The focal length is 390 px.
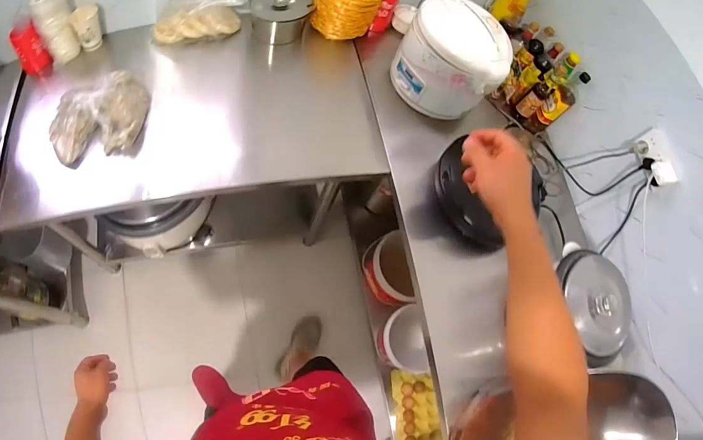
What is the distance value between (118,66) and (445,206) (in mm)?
1955

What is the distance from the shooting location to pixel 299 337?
138.2 centimetres

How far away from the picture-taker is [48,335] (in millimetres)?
1180

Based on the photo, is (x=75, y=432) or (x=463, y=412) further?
(x=463, y=412)

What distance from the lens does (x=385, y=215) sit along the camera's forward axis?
1.520m

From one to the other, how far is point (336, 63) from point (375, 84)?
147 millimetres

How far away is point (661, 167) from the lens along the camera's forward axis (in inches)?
27.38

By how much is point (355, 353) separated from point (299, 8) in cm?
125.5

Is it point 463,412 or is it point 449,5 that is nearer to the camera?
point 463,412

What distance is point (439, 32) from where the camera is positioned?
812mm

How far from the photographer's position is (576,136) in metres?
1.015

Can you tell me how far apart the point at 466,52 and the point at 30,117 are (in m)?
1.394

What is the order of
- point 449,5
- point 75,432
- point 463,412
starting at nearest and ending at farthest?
point 75,432, point 463,412, point 449,5

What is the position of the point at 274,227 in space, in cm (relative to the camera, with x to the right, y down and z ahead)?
(-30.6, 2.6, 151.3)

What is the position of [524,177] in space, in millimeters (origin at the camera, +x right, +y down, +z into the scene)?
(209, -56, 434)

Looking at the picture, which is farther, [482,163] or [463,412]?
[463,412]

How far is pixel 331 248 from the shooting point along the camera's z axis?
158.9 cm

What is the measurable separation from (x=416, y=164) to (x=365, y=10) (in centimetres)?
44.5

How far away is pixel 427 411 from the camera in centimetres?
125.5

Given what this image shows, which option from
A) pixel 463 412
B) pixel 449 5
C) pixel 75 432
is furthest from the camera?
pixel 449 5

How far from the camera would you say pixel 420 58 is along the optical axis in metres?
0.846

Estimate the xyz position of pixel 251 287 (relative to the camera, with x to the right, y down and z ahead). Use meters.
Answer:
(-0.404, 0.268, 1.510)

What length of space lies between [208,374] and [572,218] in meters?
1.085
